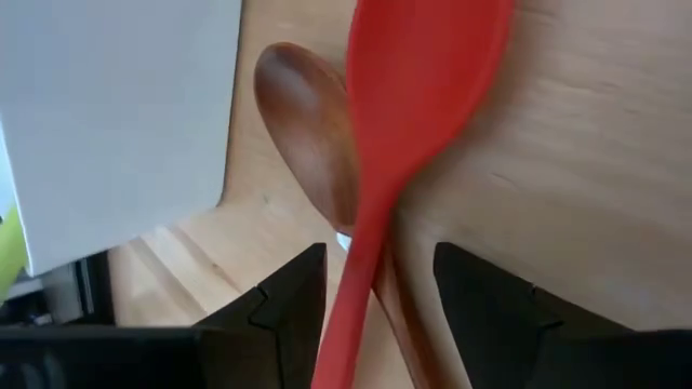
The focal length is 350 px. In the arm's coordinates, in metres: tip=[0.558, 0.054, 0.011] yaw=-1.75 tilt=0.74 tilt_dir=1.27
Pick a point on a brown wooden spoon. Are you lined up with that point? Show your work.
Brown wooden spoon: pixel (301, 97)
Going straight down, the gripper lands at: (380, 256)
Offset right in the picture ≈ -0.025 m
Offset up in the picture ≈ 0.047 m
Picture right, in the arm's axes = (cos(yaw), sin(yaw)) = (cos(-1.75), sin(-1.75)) = (-0.178, -0.984)
Picture up, in the arm's axes = (-sin(yaw), cos(yaw)) = (0.984, -0.178)
Move = offset right * picture right + offset up * picture up = -0.025 * (-0.178, -0.984) + 0.047 * (0.984, -0.178) = (0.051, 0.016) m
Goal = tip + move = (0.558, 0.054) + (0.051, 0.016) = (0.609, 0.070) m
Distance to move = sqrt(0.051^2 + 0.016^2) = 0.053 m
Lined up (within 0.02 m)? 0.053 >= 0.02, so no
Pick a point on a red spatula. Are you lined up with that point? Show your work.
Red spatula: pixel (426, 43)
Going straight down, the gripper lands at: (380, 256)
Offset right in the picture ≈ 0.013 m
Offset up in the picture ≈ 0.060 m
Picture right, in the arm's axes = (cos(yaw), sin(yaw)) = (cos(-1.75), sin(-1.75)) = (-0.178, -0.984)
Picture up, in the arm's axes = (-sin(yaw), cos(yaw)) = (0.984, -0.178)
Move = offset right * picture right + offset up * picture up = 0.013 * (-0.178, -0.984) + 0.060 * (0.984, -0.178) = (0.057, -0.023) m
Goal = tip + move = (0.558, 0.054) + (0.057, -0.023) = (0.615, 0.031) m
Distance to move = sqrt(0.057^2 + (-0.023)^2) = 0.061 m
Lined up (within 0.02 m)? 0.061 >= 0.02, so no
